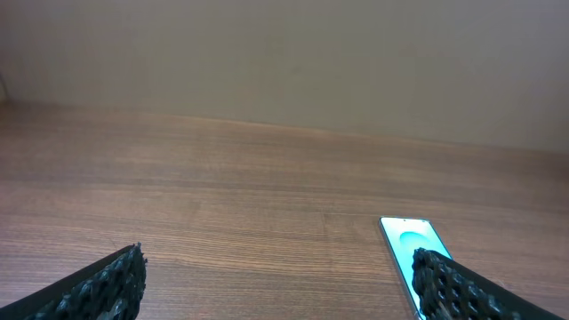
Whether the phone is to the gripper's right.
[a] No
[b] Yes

[b]

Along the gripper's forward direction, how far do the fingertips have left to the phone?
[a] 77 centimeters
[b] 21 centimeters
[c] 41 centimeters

[b]

